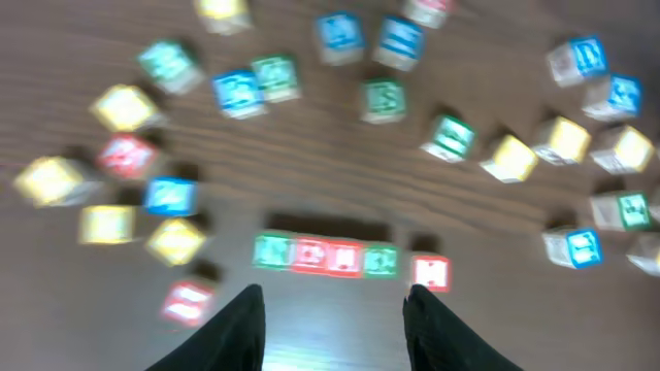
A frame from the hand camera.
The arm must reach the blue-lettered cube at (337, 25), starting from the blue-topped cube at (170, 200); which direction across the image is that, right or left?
Right.

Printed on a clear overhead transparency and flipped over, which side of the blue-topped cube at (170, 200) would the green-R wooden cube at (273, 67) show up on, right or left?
Left.

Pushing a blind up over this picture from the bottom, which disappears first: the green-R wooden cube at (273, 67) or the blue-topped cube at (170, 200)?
The blue-topped cube.

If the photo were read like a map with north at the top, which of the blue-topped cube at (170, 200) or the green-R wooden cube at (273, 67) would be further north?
The green-R wooden cube.

